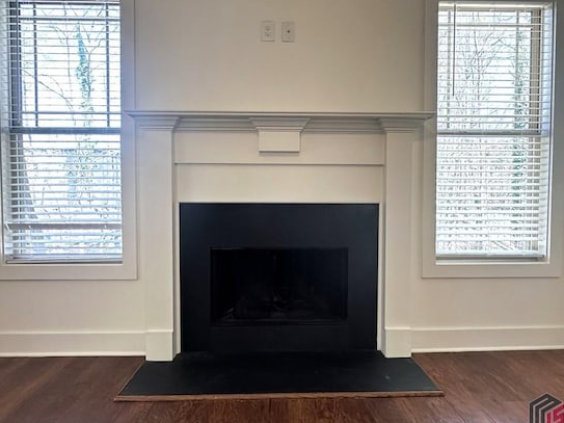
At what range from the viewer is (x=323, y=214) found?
2.41 metres

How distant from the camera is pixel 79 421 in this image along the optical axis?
1.74 m

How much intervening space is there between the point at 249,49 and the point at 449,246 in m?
1.80

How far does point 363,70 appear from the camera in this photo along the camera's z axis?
2.39m

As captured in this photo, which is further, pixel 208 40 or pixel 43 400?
pixel 208 40

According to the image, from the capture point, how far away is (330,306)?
2532mm

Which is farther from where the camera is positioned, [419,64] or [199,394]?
[419,64]

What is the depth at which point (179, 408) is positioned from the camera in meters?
1.82

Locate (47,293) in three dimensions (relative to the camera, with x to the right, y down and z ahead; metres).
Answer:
(-1.48, 0.52, 2.44)

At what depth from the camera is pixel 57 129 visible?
2.44 metres

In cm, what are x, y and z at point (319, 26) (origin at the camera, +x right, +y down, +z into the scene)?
(23, -114, 237)

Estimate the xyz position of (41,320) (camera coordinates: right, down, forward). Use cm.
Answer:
(-152, 69, 243)

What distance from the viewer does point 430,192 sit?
2457mm

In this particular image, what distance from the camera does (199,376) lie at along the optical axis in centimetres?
210

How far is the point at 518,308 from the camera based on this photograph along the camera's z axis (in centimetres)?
253

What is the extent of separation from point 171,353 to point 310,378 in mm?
856

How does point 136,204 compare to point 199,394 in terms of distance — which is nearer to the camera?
point 199,394

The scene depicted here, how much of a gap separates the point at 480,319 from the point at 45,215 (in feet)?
9.44

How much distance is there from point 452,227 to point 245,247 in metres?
1.35

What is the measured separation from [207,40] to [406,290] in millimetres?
1974

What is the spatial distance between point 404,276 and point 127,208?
179 cm
